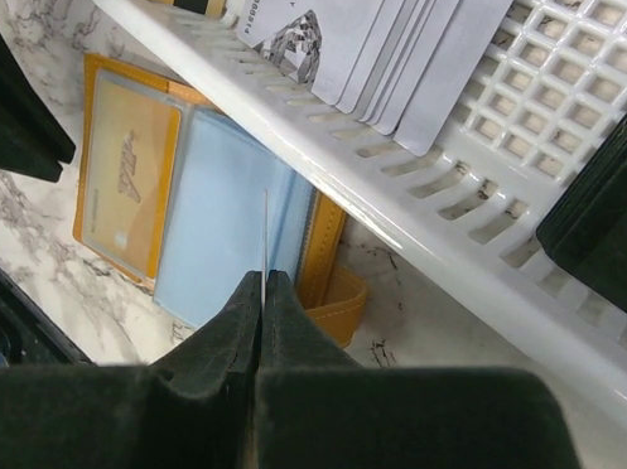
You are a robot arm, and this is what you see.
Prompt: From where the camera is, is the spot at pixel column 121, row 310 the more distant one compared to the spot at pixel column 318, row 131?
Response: Yep

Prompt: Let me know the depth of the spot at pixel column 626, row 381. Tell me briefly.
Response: Its depth is about 10.2 centimeters.

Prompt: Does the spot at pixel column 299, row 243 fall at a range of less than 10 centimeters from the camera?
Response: Nope

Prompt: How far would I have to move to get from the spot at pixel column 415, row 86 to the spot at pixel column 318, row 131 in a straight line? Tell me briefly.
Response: 3.2 centimeters or so.

